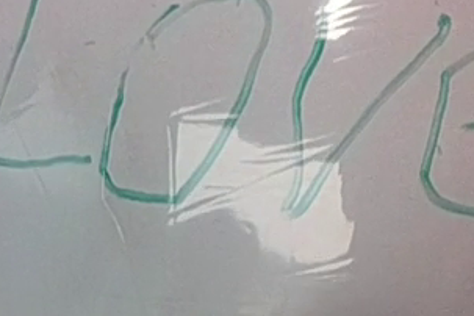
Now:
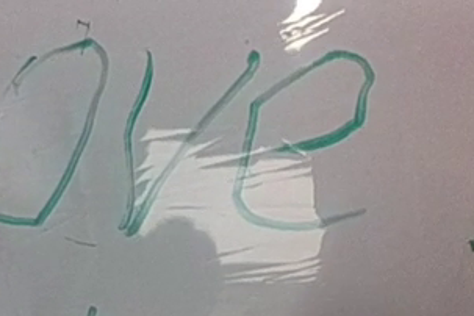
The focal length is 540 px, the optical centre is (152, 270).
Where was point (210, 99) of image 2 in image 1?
[395, 64]
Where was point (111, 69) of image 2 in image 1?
[276, 23]
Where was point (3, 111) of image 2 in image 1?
[135, 68]
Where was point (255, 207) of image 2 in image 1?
[444, 189]
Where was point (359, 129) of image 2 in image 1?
out of view
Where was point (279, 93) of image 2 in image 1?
[472, 63]
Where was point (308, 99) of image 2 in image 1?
out of view
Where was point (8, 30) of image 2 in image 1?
out of view
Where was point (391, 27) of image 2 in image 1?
out of view
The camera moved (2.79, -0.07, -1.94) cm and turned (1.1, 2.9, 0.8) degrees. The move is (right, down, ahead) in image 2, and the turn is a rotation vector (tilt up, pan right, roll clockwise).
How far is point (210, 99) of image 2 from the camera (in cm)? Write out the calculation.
Same point in image 1: (395, 64)
Lens distortion: too large to triangulate
Estimated depth ≈ 11.1 cm
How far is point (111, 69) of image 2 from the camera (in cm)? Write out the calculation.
Same point in image 1: (276, 23)
Lens distortion: too large to triangulate
Estimated depth ≈ 11.7 cm
